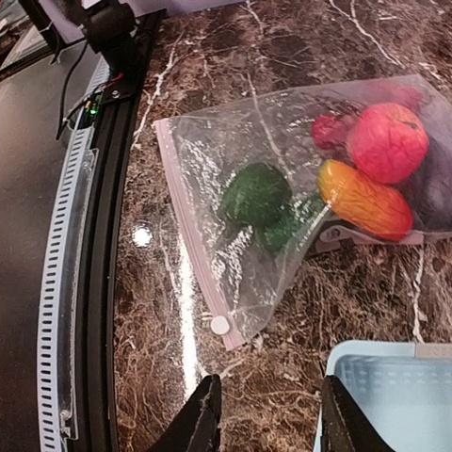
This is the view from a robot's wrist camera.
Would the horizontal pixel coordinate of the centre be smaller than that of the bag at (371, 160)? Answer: yes
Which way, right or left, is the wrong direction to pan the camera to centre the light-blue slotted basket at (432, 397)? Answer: left
